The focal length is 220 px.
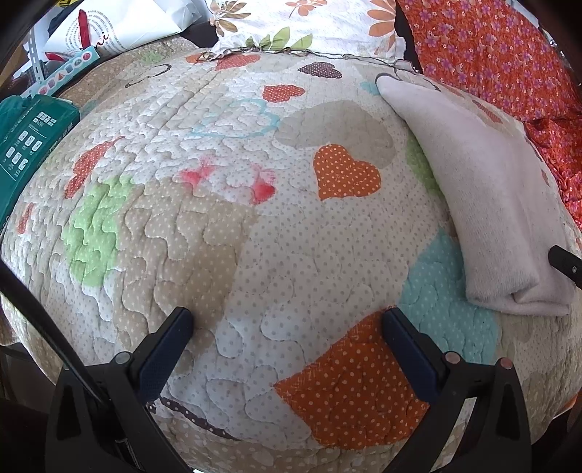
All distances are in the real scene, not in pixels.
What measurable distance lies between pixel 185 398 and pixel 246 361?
43 millimetres

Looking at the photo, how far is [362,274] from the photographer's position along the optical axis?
11.9 cm

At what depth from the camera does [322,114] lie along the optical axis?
210 mm

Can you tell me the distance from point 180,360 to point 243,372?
3.4 centimetres

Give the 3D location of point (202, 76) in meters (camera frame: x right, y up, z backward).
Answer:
(-0.141, 0.275, -0.272)

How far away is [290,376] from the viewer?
9.5 cm

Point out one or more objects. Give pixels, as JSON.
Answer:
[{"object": "garment", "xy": [487, 204]}]

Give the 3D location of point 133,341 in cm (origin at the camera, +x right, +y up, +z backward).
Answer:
(-9.0, -5.7, -9.8)

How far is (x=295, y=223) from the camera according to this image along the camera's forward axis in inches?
5.25

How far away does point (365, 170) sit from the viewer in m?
0.163

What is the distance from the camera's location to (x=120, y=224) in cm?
12.7

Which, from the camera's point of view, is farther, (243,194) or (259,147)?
(259,147)

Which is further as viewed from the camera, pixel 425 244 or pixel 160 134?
pixel 160 134

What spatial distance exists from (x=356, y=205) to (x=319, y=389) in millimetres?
114

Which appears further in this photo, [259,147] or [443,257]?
[259,147]

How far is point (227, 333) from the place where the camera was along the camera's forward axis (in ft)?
0.336

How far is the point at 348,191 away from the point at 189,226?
0.356ft

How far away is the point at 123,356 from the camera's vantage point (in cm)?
6.0
